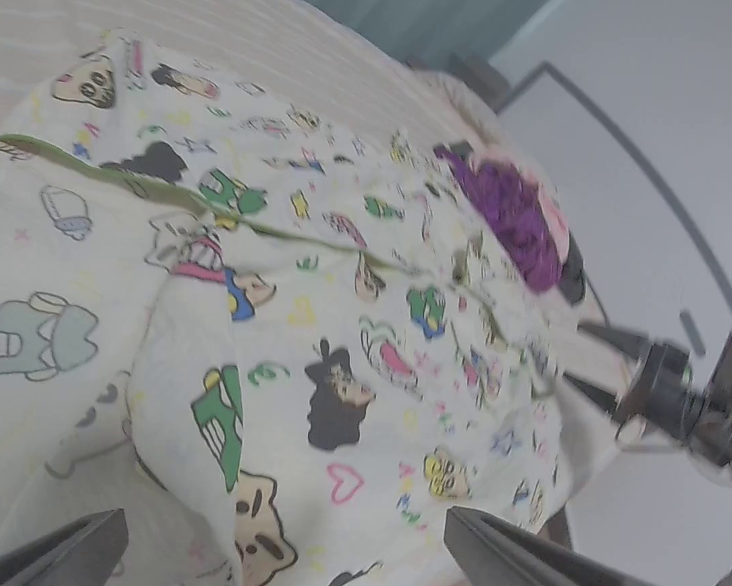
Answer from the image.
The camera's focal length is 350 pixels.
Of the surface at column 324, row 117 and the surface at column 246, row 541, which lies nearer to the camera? The surface at column 246, row 541
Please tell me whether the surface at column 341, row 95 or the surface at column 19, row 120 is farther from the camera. The surface at column 341, row 95
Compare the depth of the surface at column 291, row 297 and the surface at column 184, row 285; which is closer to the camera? The surface at column 184, row 285
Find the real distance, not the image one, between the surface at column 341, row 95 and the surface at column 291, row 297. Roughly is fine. 464 millimetres
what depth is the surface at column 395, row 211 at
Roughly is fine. 373 millimetres
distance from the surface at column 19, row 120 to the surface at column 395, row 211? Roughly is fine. 329 millimetres
